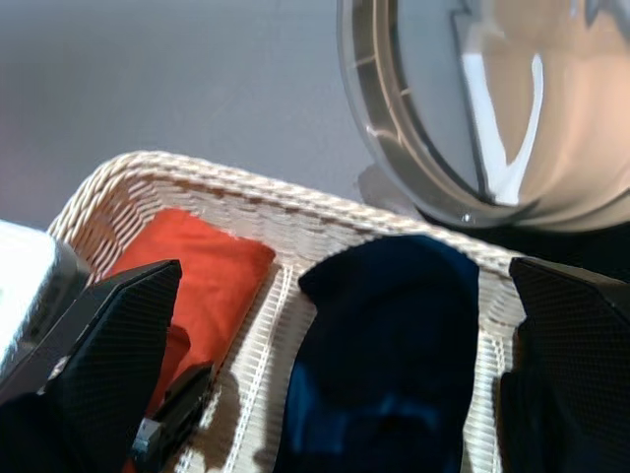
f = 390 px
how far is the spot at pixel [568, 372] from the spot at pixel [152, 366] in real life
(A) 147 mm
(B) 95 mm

(B) 95 mm

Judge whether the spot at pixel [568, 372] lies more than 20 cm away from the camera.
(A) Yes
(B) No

(B) No

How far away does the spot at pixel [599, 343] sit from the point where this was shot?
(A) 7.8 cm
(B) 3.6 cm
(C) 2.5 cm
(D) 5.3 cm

(A) 7.8 cm

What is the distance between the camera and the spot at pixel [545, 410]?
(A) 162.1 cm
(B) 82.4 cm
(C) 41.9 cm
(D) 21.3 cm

(D) 21.3 cm

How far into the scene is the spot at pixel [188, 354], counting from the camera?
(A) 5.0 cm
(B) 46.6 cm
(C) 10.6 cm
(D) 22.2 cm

(D) 22.2 cm

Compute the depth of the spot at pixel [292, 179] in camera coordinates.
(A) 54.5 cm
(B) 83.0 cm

(B) 83.0 cm

